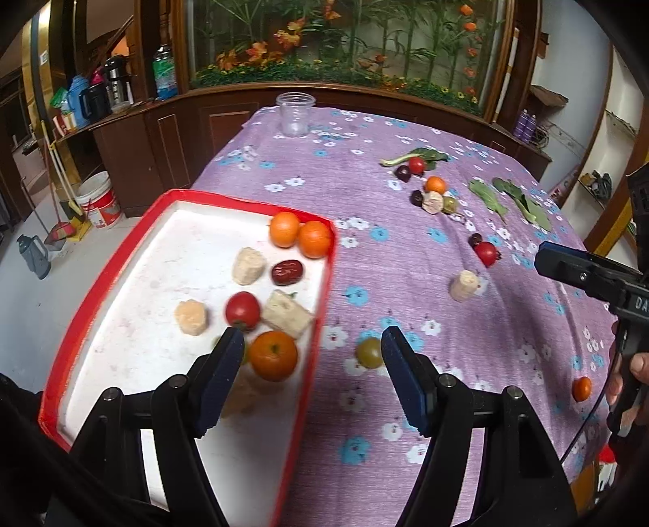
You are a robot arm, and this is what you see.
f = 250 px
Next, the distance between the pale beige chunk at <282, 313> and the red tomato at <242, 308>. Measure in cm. roughly 3.0 cm
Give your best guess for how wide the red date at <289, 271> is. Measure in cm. roughly 2.9 cm
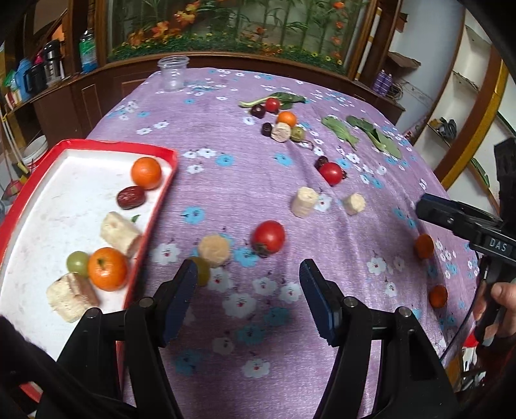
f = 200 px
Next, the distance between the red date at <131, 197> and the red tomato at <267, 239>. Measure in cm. roughly 13.8 cm
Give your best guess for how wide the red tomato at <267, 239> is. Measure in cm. roughly 3.2 cm
